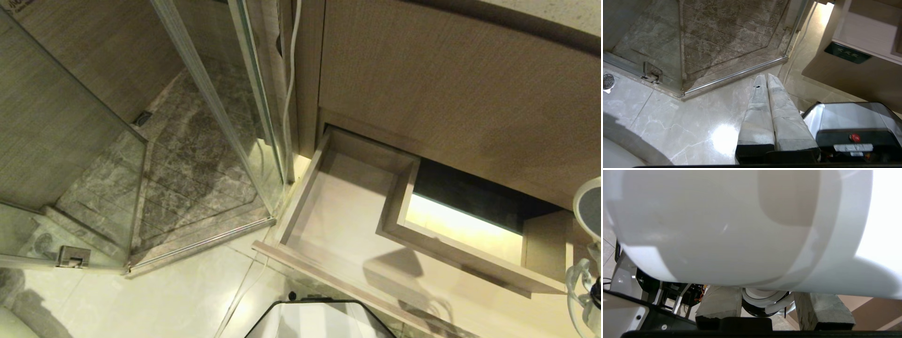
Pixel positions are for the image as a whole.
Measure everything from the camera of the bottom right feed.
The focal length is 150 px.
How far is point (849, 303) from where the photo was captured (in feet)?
1.84

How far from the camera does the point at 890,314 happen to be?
18.60 inches

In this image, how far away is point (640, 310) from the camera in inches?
13.81

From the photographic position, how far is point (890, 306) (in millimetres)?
483

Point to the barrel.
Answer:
(719, 228)

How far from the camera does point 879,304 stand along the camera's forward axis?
0.51 metres

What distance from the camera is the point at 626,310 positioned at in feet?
1.10
